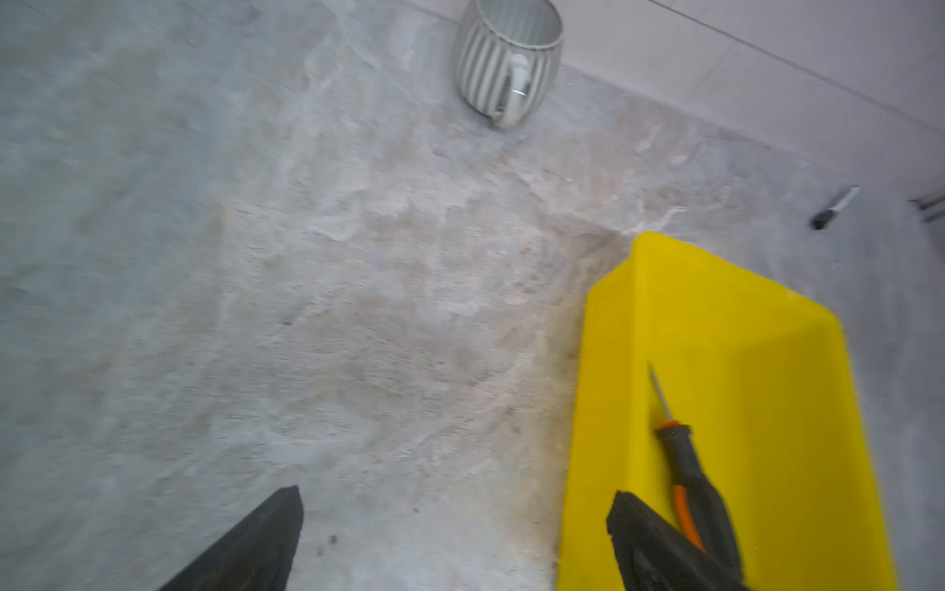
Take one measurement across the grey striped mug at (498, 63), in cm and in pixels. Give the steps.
Real size ≈ 9.2 cm
Edges: (455, 63), (558, 63)
Size in pixels = 558 − 455 = 103 px
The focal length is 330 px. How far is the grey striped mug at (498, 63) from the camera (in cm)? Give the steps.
Distance = focal length × real size / size in pixels = 330 × 9.2 / 103 = 29.5 cm
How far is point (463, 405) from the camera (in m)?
0.23
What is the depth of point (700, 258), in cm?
25.0
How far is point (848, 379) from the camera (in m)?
0.25
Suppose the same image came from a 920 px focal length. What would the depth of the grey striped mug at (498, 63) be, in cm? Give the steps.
Distance = focal length × real size / size in pixels = 920 × 9.2 / 103 = 82.2 cm
